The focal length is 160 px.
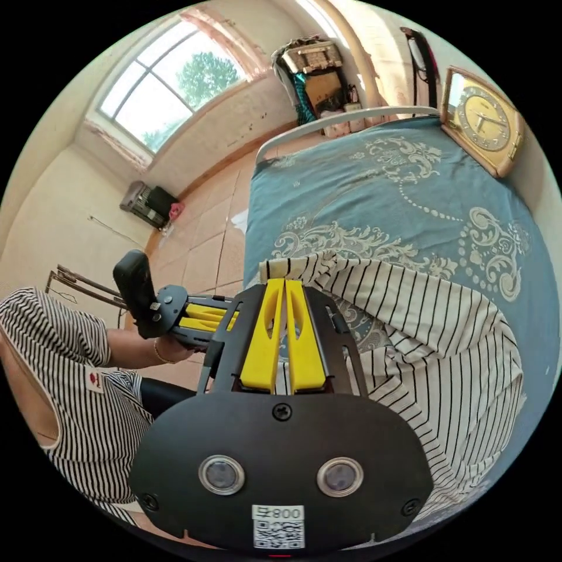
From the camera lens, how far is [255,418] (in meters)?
0.042

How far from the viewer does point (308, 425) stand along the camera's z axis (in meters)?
0.040

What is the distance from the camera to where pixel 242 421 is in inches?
1.59

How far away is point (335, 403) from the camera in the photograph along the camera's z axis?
0.046m
